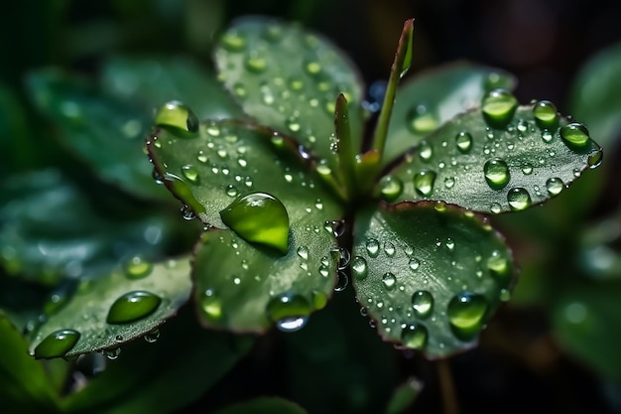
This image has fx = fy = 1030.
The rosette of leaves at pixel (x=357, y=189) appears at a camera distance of 15.0 cm.
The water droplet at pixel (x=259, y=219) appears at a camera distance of 13.7 cm.
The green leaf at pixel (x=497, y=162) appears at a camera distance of 14.1 cm.
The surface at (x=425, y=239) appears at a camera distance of 14.0 cm.
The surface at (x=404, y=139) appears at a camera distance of 16.2 cm.
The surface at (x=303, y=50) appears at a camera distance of 17.0 cm.
